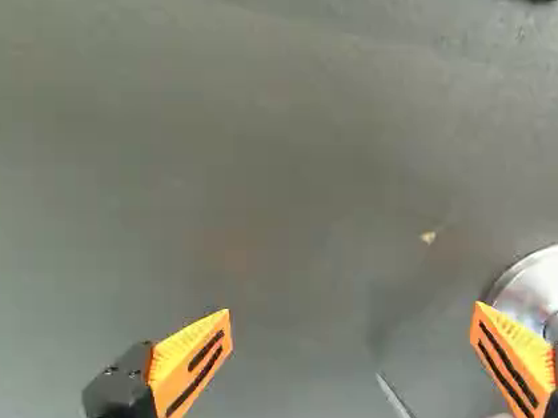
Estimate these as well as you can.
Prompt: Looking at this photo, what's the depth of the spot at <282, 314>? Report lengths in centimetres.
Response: About 18.1 centimetres.

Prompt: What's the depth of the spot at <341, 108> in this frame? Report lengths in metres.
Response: About 0.140 metres.

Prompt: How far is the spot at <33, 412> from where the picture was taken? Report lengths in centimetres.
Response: About 23.3 centimetres.

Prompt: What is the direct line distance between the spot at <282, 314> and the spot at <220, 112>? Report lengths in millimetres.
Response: About 110 millimetres.

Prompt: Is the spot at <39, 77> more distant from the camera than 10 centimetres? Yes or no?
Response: Yes.

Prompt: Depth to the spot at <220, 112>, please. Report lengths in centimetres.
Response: About 14.9 centimetres.

